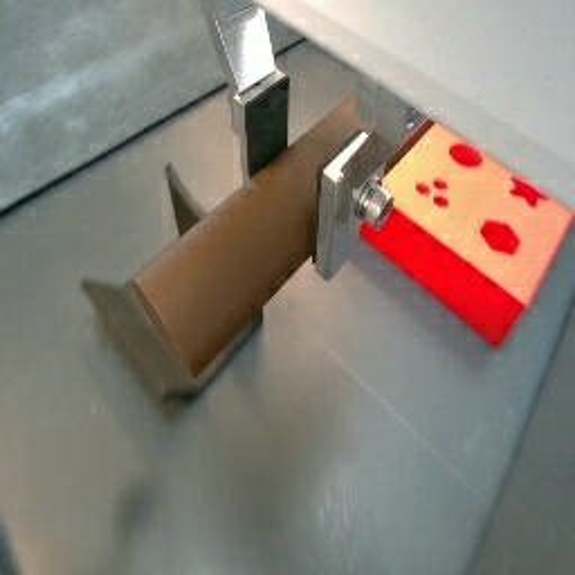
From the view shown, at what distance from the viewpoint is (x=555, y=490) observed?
0.229m

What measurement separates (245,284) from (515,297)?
25.7 cm

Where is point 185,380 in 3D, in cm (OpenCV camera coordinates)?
(-7.8, 5.7, 28.4)

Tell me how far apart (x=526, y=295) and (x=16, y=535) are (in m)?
0.405

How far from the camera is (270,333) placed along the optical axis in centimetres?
32.3

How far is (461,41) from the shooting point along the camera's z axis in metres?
0.059

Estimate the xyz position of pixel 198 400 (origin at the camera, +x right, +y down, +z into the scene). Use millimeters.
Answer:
(-68, 70, 289)

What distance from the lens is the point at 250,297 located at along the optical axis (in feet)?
0.423

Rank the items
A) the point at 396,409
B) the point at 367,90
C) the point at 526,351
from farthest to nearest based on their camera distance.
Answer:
the point at 526,351 → the point at 396,409 → the point at 367,90

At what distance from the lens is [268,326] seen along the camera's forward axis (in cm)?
32.6

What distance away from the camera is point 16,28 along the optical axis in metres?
0.404

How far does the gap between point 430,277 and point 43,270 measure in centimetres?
38.7

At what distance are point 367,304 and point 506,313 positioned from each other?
0.384 ft

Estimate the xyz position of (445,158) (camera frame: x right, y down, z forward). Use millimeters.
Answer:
(177, -104, 375)

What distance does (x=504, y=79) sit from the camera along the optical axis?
5.7cm

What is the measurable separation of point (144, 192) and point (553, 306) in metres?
0.448

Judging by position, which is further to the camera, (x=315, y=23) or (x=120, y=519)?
(x=120, y=519)

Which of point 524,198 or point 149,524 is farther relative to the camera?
point 524,198

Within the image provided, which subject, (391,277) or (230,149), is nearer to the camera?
(391,277)

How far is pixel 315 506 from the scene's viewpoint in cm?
25.1

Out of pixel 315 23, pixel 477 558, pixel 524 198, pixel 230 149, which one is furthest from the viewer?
pixel 230 149

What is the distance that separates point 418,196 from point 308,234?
24.1 centimetres

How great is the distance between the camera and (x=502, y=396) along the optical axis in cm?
29.4
